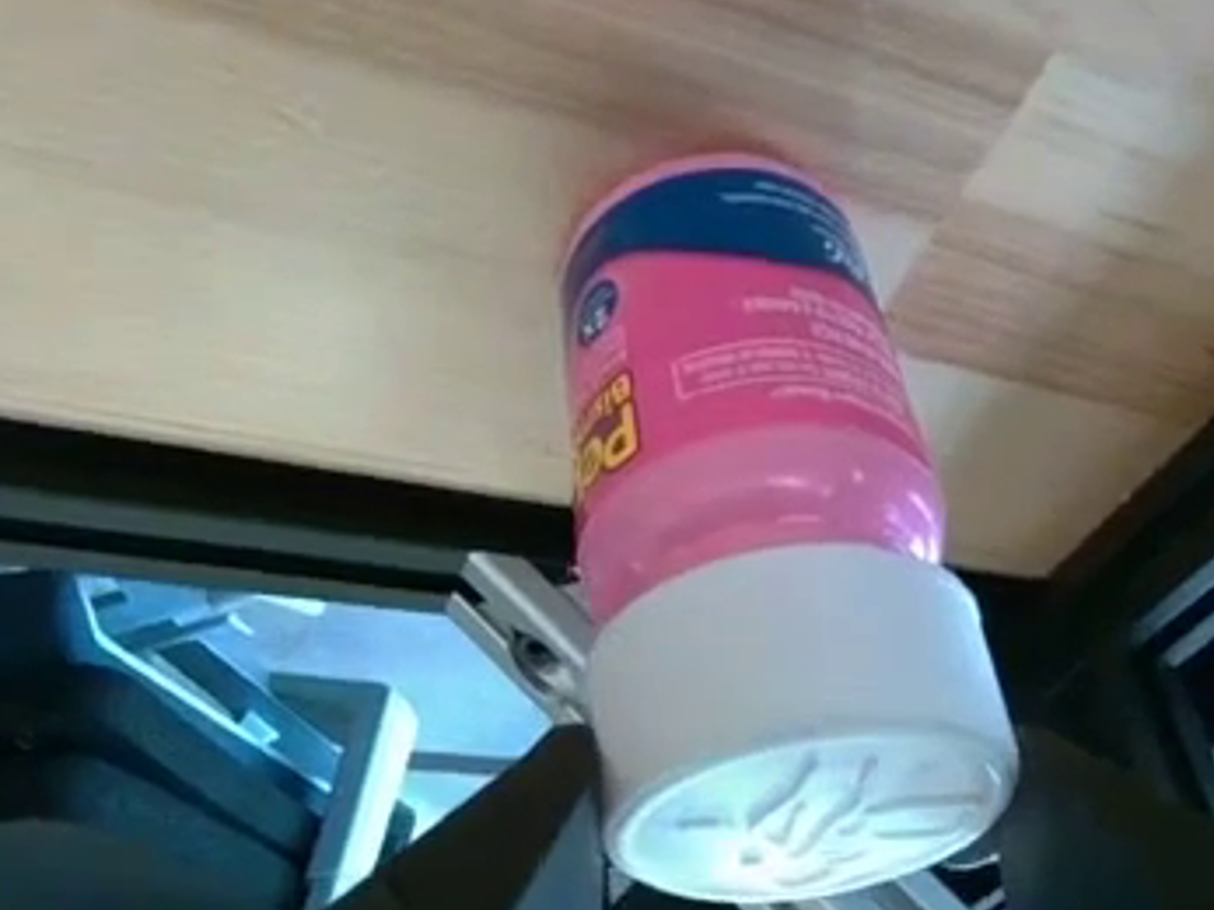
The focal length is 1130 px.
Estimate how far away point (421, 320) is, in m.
0.155
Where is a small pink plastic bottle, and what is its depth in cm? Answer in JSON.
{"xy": [792, 680], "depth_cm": 8.8}
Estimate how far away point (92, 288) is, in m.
0.144
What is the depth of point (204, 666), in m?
0.837
